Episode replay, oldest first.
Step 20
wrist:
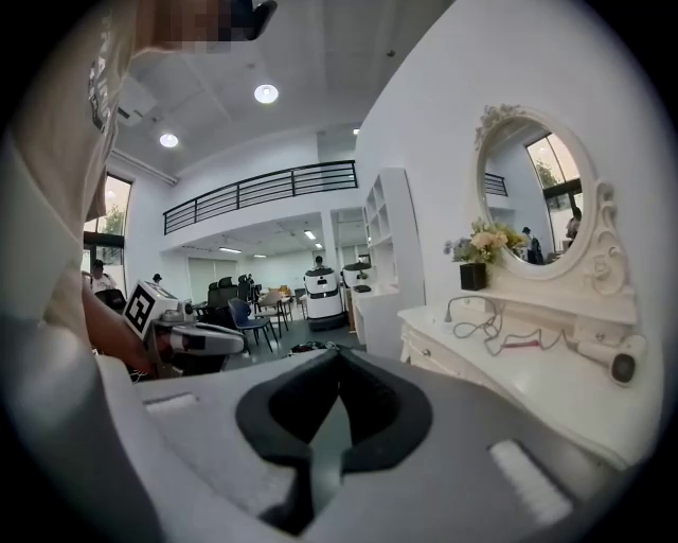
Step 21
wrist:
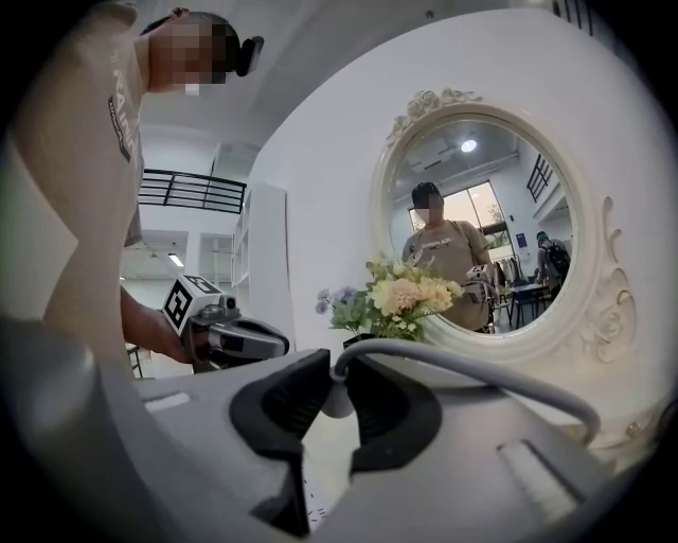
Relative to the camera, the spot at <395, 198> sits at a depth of 45 cm.
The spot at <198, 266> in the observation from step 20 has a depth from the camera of 472 cm.
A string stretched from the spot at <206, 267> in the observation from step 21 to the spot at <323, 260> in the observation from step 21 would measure 378 cm.
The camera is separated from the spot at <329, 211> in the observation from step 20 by 357 cm.
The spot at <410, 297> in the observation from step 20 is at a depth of 140 cm.
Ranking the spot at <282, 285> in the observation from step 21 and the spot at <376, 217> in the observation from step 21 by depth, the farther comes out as the spot at <282, 285> in the observation from step 21.
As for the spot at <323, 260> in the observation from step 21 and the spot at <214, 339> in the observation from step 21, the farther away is the spot at <323, 260> in the observation from step 21.
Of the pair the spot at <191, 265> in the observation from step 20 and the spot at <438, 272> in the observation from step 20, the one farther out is the spot at <191, 265> in the observation from step 20.
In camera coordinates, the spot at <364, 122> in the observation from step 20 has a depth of 215 cm.
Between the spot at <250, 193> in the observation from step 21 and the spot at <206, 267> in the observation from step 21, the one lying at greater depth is the spot at <206, 267> in the observation from step 21.
